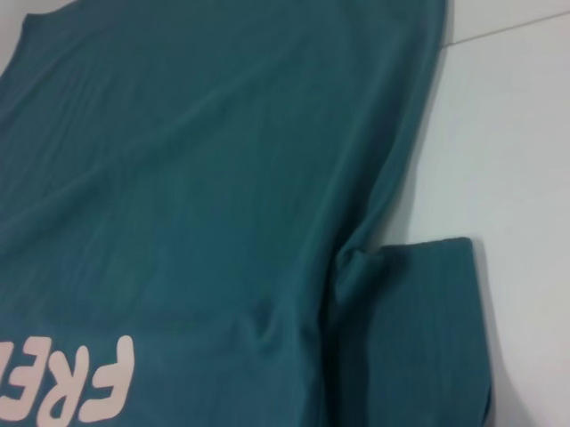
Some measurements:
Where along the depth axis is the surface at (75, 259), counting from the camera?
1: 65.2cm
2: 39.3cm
2
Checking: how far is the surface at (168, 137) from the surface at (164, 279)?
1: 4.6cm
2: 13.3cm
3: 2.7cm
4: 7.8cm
2
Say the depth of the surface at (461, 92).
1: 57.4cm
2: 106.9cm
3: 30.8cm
3
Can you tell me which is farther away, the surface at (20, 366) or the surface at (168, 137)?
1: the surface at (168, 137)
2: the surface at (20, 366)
1
